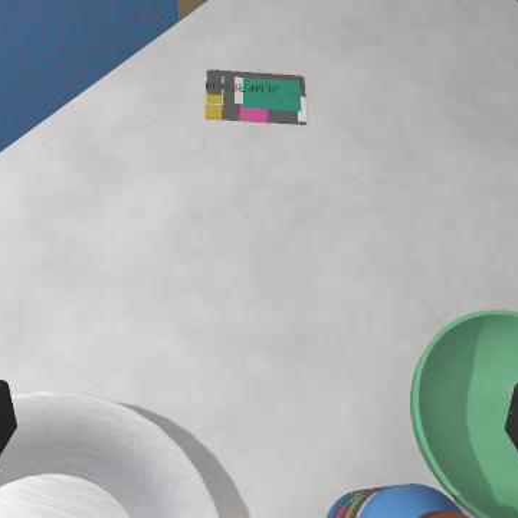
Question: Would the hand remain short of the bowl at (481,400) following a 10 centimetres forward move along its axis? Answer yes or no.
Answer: Yes.

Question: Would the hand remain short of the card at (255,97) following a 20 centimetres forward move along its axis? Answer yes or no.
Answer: Yes.

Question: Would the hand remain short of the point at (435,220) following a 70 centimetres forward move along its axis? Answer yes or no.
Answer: No.

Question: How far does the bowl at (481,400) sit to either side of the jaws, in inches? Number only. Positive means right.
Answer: +6.0

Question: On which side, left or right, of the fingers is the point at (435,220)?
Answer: right

